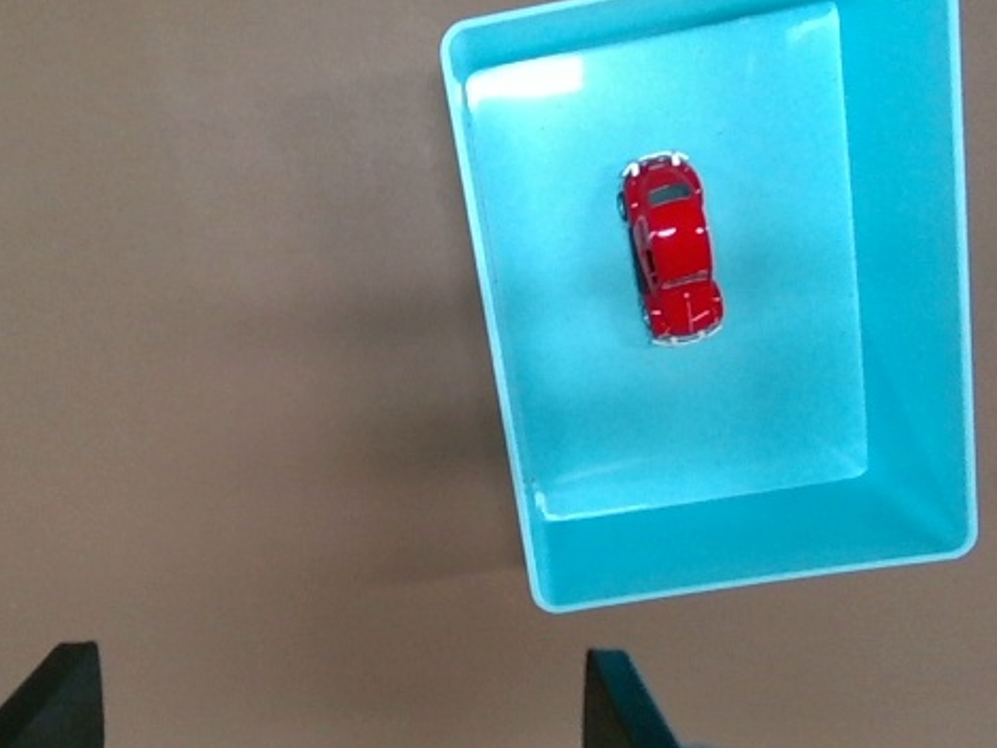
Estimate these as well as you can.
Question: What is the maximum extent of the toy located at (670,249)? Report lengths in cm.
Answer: 11.1 cm

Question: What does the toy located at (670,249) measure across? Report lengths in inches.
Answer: 1.7 in

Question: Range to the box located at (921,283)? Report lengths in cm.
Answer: 44.3 cm

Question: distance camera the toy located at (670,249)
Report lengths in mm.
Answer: 473 mm

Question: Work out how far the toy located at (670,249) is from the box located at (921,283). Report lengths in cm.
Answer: 13.3 cm

